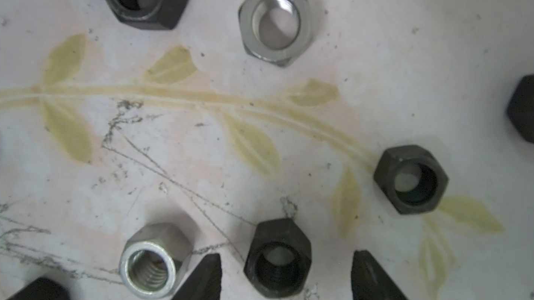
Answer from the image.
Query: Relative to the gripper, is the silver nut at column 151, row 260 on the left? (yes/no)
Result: Yes.
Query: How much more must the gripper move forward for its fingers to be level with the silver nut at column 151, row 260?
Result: 0.8 cm.
